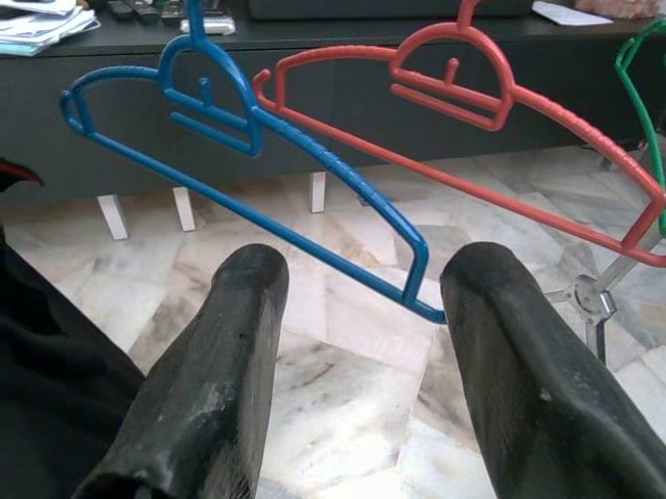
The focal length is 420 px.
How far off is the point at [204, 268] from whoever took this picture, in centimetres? 110.2
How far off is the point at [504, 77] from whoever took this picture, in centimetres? 23.2
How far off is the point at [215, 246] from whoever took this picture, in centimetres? 117.2
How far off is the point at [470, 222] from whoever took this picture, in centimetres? 131.4
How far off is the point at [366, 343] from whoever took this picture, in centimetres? 95.5
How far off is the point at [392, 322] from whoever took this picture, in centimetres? 100.3
